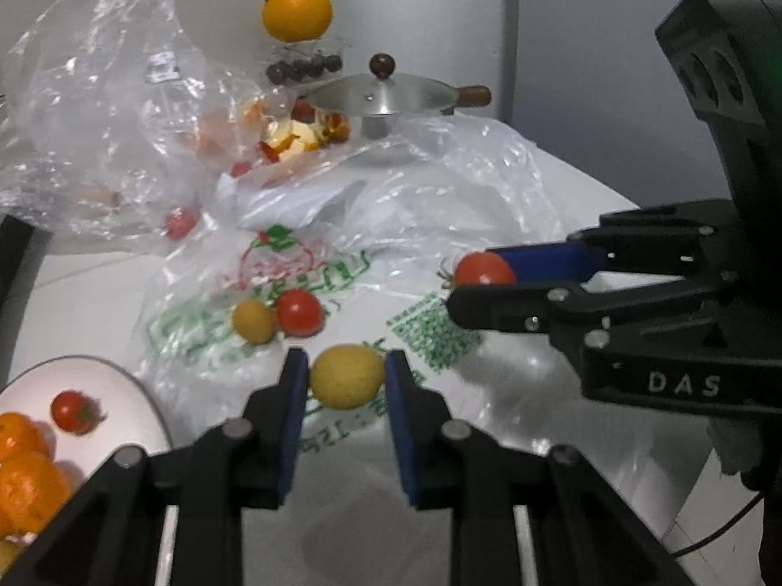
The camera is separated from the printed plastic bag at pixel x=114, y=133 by 23.9 centimeters.
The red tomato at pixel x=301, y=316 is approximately 2.7 centimeters in width.
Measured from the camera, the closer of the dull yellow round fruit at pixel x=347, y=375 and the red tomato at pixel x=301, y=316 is the dull yellow round fruit.
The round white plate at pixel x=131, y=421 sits 15.8 centimeters from the camera.
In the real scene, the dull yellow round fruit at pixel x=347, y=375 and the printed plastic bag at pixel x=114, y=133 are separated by 26.6 centimeters, point to point.
